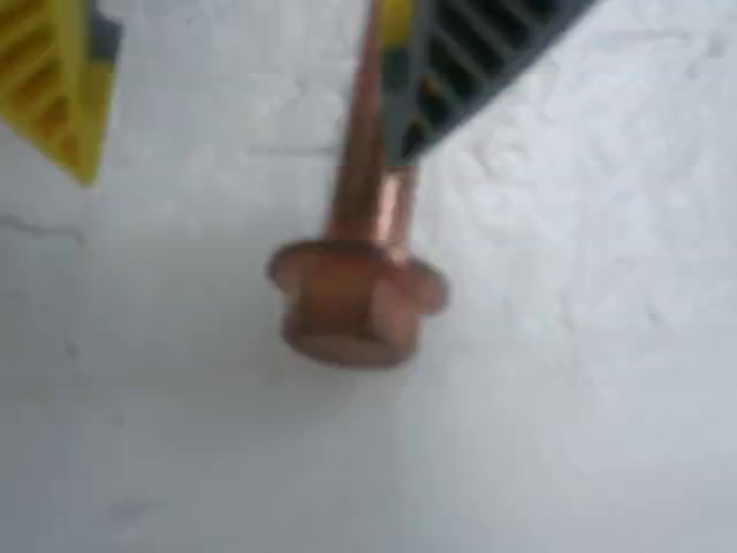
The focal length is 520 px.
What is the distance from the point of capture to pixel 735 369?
14.8cm

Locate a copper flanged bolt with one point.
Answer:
(358,304)

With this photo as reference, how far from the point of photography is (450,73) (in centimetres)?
8.3

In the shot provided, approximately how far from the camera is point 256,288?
0.165m
